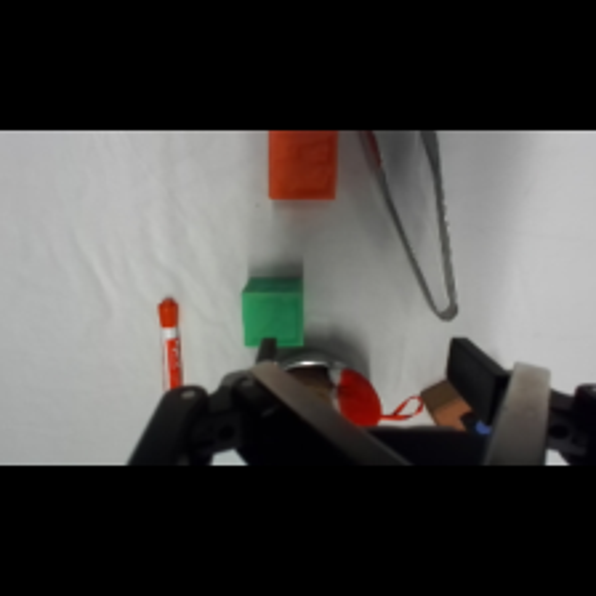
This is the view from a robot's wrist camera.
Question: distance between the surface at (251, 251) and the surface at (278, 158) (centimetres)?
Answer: ~10 centimeters

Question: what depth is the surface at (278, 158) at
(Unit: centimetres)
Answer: ~26 centimeters

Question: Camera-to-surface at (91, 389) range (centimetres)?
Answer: ~38 centimeters

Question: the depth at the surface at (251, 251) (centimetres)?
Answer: ~33 centimeters

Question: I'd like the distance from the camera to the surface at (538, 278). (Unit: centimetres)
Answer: ~34 centimeters

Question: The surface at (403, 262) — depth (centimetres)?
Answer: ~34 centimeters

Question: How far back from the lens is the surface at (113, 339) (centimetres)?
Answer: ~36 centimeters

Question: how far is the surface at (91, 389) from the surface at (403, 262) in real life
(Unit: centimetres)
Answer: ~38 centimeters

